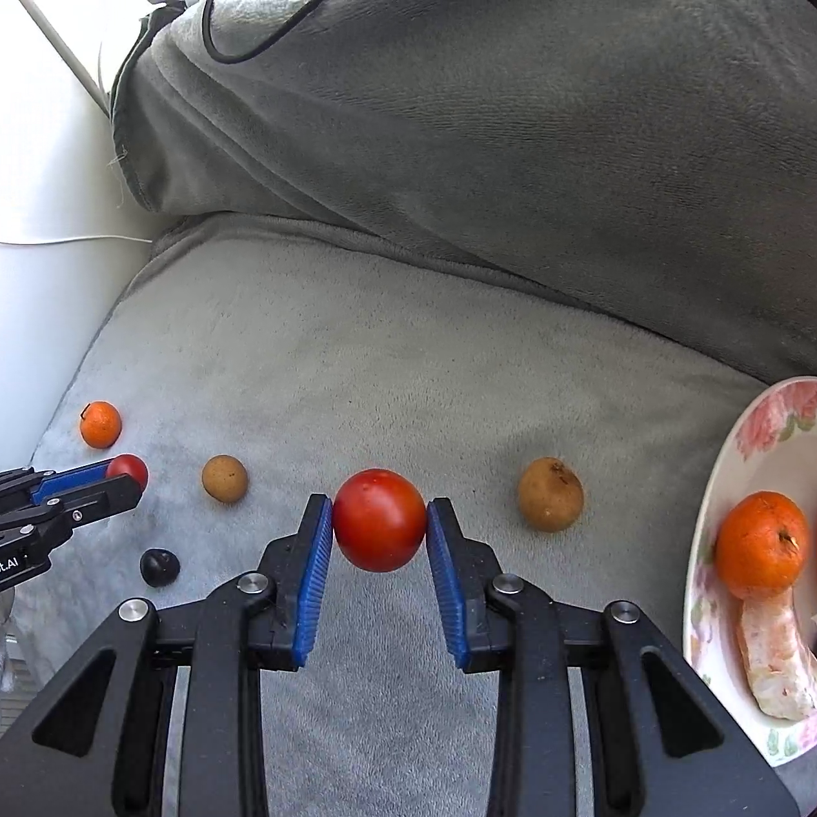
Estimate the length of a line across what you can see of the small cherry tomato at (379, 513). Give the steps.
True span ≈ 3.1 cm
Edges: (379, 469), (379, 572)
Apparent span = 572 - 469 = 103 px
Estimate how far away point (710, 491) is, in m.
0.106
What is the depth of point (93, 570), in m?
0.213
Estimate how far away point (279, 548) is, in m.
0.092
